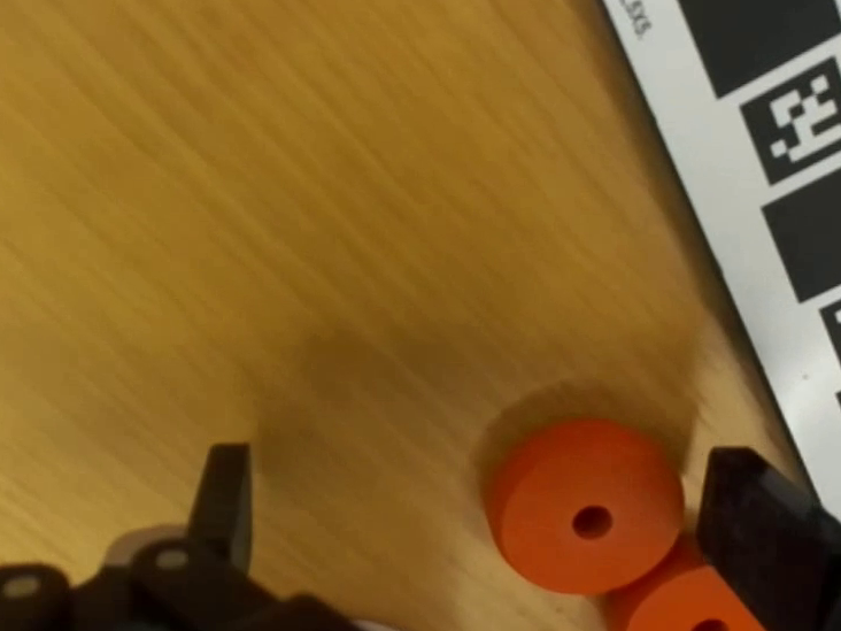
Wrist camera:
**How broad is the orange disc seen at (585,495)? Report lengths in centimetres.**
4 centimeters

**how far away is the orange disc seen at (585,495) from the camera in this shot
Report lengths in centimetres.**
16 centimeters

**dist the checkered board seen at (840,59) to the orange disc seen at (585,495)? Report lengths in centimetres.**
8 centimeters

